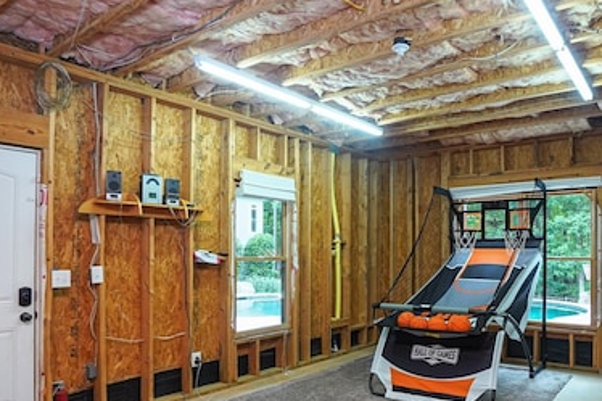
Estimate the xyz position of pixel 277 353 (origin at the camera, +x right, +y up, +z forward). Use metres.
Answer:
(-0.26, -1.86, 5.67)

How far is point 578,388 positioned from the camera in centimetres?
440

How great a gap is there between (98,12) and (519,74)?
11.0ft

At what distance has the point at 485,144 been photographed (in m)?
6.21

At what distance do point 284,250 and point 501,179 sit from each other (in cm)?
298

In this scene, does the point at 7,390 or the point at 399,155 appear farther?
the point at 399,155

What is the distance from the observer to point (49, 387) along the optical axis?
3.87 m

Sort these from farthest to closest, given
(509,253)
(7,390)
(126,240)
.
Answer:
(509,253), (126,240), (7,390)

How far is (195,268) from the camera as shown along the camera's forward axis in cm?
503

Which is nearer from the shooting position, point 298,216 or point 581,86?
point 581,86

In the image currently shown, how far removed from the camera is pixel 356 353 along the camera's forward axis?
6.42 metres

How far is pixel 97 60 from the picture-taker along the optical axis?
14.2ft

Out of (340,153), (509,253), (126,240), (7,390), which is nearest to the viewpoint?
(7,390)

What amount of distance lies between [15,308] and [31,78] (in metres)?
1.80

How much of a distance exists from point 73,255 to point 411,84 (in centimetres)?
335

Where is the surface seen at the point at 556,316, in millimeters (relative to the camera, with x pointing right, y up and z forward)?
(3345, -1514, 5686)

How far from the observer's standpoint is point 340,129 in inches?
241

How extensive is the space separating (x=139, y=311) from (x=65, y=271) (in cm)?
77

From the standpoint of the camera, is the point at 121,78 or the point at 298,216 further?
the point at 298,216

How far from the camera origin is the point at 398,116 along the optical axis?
5678 mm

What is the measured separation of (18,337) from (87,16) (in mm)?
2394

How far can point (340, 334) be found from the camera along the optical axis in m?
6.57

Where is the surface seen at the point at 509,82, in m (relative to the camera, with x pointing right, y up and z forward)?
(1.94, 1.08, 4.27)
